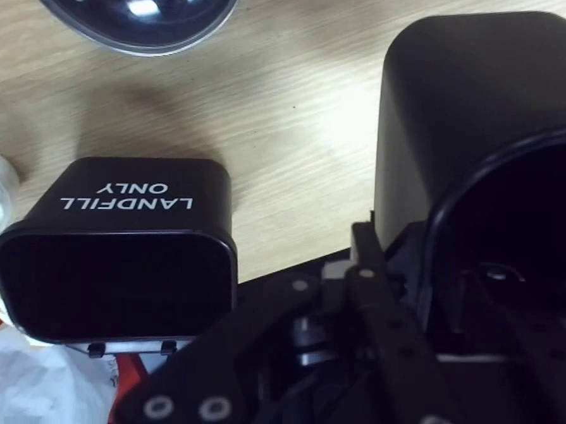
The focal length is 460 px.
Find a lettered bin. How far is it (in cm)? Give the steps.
Pixel: (114, 261)
Edges: (113, 158), (113, 352)
Span in pixels = 352 - 158 = 194 px
Physical span: about 18.9 cm
Distance from the camera = focal length * physical span / span in pixels = 460 * 18.9 / 194 = 44.8 cm
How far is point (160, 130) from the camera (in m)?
0.491
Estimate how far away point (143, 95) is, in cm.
46.9
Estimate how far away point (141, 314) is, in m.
0.441
